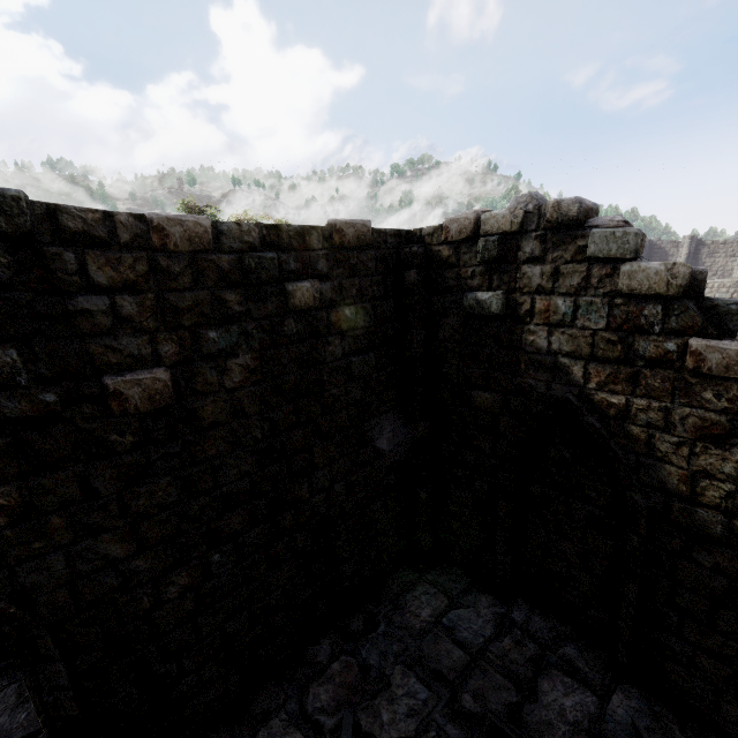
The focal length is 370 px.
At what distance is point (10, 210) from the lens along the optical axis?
2936 mm

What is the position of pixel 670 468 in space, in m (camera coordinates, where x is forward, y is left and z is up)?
(4.72, -3.86, -1.28)

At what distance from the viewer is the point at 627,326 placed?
15.6ft

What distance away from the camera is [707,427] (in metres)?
4.39

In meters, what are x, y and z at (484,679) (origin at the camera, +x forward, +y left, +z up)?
(5.72, -1.80, -4.82)

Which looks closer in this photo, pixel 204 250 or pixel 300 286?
pixel 204 250

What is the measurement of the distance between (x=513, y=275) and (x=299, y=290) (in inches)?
128

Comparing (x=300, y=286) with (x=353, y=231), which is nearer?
(x=300, y=286)

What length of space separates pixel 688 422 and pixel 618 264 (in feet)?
6.95

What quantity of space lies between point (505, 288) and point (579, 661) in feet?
19.8

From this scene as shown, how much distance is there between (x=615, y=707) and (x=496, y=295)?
20.3ft

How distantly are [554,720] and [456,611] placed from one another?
6.42 ft

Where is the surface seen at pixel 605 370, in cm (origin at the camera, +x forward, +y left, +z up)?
(503, -323, -2)

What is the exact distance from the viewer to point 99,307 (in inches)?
139

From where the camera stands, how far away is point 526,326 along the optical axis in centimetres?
565

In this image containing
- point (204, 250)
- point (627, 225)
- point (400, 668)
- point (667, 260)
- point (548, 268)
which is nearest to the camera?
point (204, 250)

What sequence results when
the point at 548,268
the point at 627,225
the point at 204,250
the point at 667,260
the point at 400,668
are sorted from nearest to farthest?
the point at 204,250, the point at 627,225, the point at 548,268, the point at 400,668, the point at 667,260

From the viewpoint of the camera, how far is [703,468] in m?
4.49

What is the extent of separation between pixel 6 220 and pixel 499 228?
5.63 m

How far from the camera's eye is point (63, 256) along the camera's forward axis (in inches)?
130

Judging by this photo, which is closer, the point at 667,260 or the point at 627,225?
the point at 627,225

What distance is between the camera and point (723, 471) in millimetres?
4371

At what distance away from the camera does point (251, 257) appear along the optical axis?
443 centimetres
